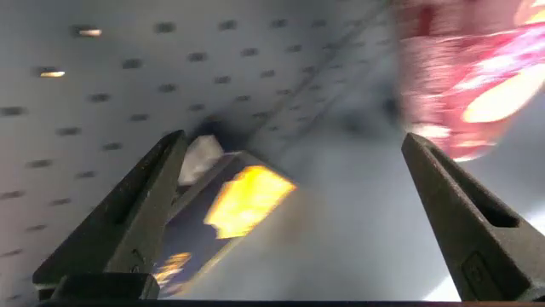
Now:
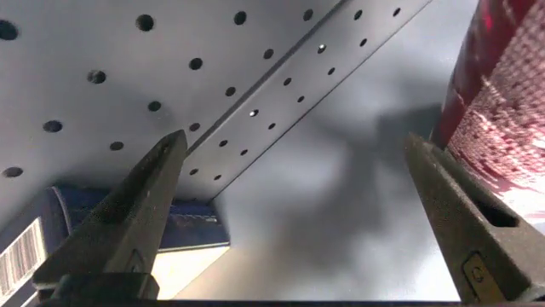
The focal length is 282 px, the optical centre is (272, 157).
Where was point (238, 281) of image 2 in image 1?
[300, 209]
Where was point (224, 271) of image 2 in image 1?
[289, 204]
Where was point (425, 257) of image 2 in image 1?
hidden
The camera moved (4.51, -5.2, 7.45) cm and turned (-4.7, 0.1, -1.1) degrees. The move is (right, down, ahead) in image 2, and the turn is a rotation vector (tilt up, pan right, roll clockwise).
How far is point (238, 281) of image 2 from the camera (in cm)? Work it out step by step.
In image 1: (300, 209)
Lens distortion: small
With the camera's turn undone = (300, 209) rotated by (4.7, -0.1, 1.1) degrees = (298, 186)
Disparity in y = 186 - 281 = -95 px
Pixels from centre = 186 - 157 = 29 px
Depth = (focal length * move down - pixels from centre * move ahead) / disparity = (282 * (-5.2) - 29 * 7.45) / (-95) = (-1466.4 - 216.05) / (-95) = -1682.45 / (-95) = 17.7 cm
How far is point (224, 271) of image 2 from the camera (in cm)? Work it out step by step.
In image 1: (289, 204)
Lens distortion: small
With the camera's turn undone = (289, 204) rotated by (4.7, -0.1, 1.1) degrees = (288, 181)
Disparity in y = 181 - 271 = -90 px
Pixels from centre = 181 - 157 = 24 px
Depth = (focal length * move down - pixels from centre * move ahead) / disparity = (282 * (-5.2) - 24 * 7.45) / (-90) = (-1466.4 - 178.8) / (-90) = -1645.2 / (-90) = 18.3 cm
